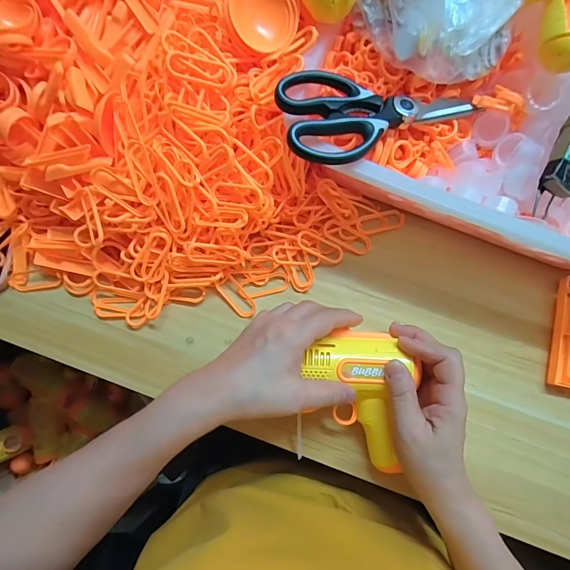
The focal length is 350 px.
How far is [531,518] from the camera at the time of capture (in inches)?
11.78

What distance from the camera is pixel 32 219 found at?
37.6cm

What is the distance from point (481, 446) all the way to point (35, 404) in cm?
79.3

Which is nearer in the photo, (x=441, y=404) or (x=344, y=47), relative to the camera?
(x=441, y=404)

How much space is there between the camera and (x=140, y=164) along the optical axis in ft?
1.058

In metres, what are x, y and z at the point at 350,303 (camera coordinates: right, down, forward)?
(0.069, 0.021, 0.359)

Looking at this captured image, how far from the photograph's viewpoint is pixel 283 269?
1.207 feet

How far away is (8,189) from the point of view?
359 millimetres

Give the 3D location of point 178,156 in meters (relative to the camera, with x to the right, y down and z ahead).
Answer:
(-0.092, -0.109, 0.316)

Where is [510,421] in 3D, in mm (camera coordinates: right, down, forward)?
(225, 137, 324)

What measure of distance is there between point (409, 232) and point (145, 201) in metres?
0.266

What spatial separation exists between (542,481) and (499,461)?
0.137 ft

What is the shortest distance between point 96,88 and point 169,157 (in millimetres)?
94

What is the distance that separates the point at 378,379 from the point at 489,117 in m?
0.265

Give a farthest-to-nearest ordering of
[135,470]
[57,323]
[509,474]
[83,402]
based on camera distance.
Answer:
[83,402] → [57,323] → [509,474] → [135,470]

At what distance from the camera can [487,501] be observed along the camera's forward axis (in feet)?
0.997

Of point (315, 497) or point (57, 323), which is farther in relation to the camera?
point (57, 323)

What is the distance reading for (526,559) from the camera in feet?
2.318

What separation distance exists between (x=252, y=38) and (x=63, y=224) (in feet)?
0.871

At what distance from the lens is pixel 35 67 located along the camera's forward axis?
34.2cm

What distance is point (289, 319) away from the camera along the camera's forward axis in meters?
0.281

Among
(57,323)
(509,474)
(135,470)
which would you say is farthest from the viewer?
(57,323)

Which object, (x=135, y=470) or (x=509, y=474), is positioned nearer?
(x=135, y=470)
